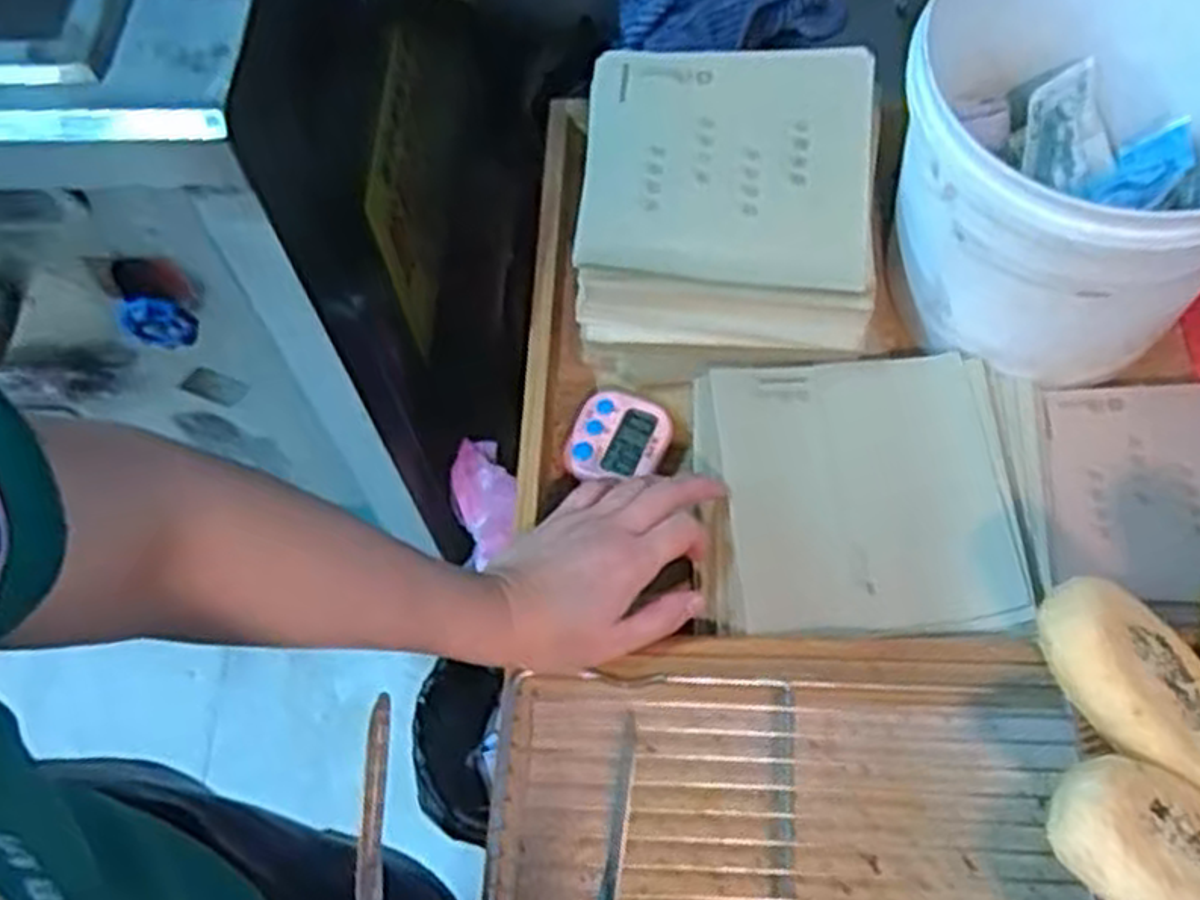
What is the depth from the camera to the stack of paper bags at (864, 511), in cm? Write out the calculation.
Opposite edges: (694, 468), (1007, 470)
Physical size across the view ~ 18.6 cm
Apparent size = sqrt((1007 - 694)**2 + (470 - 468)**2) = 313 px
Focal length ~ 1080 px
Depth = focal length * physical size / apparent size = 1080 * 18.6 / 313 = 64.2 cm
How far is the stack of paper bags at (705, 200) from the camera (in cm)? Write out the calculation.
Opposite edges: (729, 51), (729, 348)
Physical size across the view ~ 18.8 cm
Apparent size = 348 - 51 = 297 px
Depth = focal length * physical size / apparent size = 1080 * 18.8 / 297 = 68.4 cm
